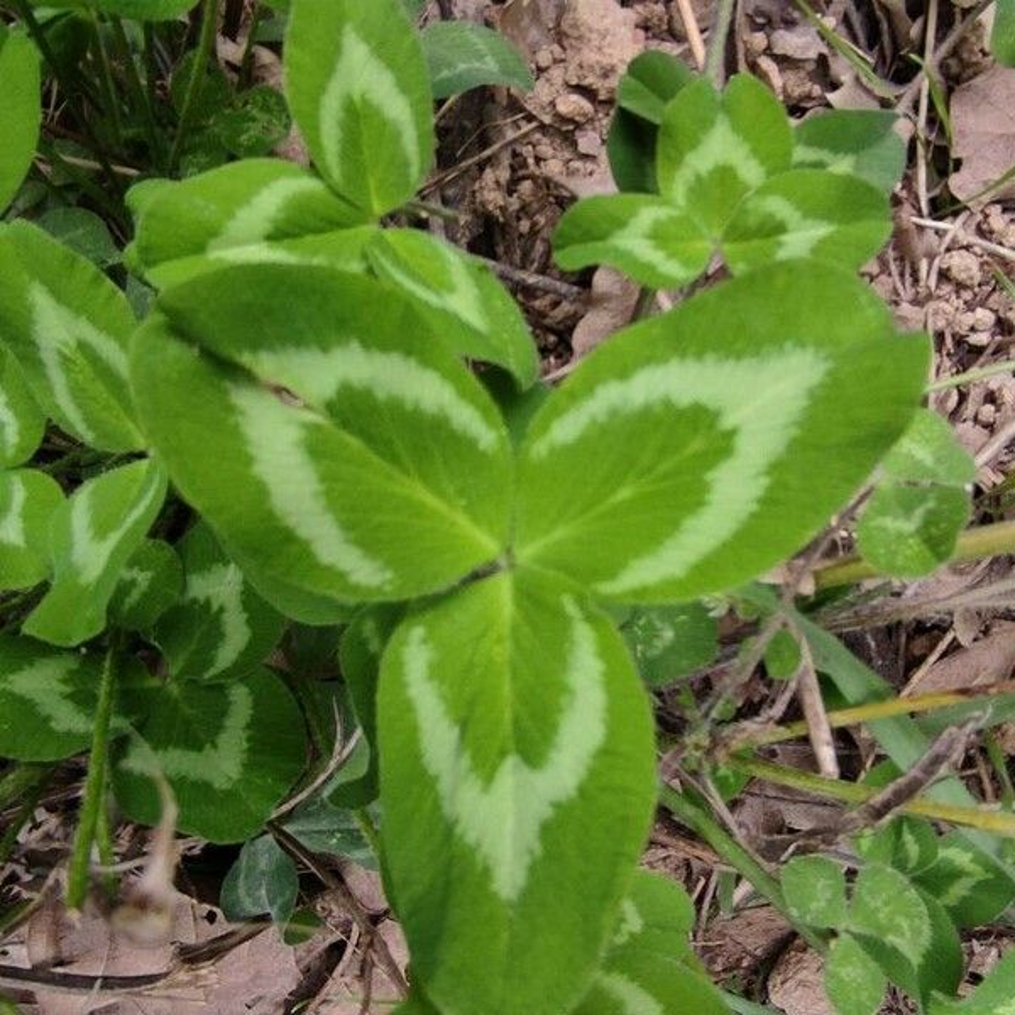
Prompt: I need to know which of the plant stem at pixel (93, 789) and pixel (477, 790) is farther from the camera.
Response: The plant stem at pixel (93, 789) is the farther one.

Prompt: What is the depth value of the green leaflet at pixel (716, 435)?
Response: Its depth is about 14.9cm.

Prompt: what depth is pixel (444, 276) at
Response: 18.2cm or so.

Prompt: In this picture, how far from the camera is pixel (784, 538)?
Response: I'd say 14.5cm.

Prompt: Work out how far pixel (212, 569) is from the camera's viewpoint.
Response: Close to 20.1cm.

